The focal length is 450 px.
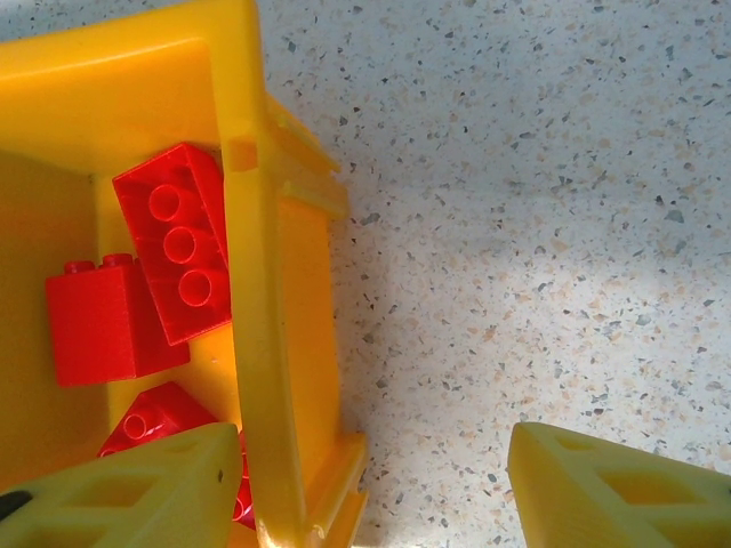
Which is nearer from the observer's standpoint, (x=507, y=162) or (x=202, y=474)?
(x=202, y=474)

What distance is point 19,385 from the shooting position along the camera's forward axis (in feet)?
0.484

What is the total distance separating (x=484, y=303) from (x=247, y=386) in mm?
94

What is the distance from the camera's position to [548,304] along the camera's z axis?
0.153 meters

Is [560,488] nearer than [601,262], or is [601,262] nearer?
[560,488]

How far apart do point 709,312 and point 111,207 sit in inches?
8.85

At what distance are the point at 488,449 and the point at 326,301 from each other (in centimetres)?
7.8

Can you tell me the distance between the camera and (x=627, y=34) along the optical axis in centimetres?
14.7

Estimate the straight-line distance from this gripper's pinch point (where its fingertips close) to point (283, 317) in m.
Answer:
0.033

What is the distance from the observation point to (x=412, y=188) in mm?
162

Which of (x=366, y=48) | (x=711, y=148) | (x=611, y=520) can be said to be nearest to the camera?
(x=611, y=520)

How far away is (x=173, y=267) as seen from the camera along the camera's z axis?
15.7 cm

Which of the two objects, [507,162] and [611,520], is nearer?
[611,520]

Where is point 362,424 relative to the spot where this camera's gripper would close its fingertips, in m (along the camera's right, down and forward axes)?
(-0.003, 0.020, 0.074)

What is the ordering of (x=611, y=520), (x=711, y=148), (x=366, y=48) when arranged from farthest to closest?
(x=366, y=48)
(x=711, y=148)
(x=611, y=520)

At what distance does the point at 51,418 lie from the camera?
0.519 feet

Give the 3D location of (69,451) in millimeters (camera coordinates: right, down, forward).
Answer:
(-111, 64, 164)

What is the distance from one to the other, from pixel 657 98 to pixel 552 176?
41 millimetres

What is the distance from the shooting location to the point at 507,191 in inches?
6.12

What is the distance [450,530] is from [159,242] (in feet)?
0.482

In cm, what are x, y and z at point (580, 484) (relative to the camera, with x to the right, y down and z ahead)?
(3.1, 3.0, 6.5)

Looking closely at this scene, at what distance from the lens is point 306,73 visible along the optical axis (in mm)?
170

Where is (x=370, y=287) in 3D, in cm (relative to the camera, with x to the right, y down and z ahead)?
(0.1, 0.3, 16.6)

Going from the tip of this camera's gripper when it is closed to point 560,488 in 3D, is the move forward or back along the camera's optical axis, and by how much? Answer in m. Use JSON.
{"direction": "back", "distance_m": 0.023}

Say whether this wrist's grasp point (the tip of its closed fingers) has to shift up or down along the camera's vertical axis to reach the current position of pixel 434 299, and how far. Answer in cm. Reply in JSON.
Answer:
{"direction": "up", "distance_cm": 2.7}

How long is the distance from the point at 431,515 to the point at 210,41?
163 millimetres

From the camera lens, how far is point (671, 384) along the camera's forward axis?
5.73 inches
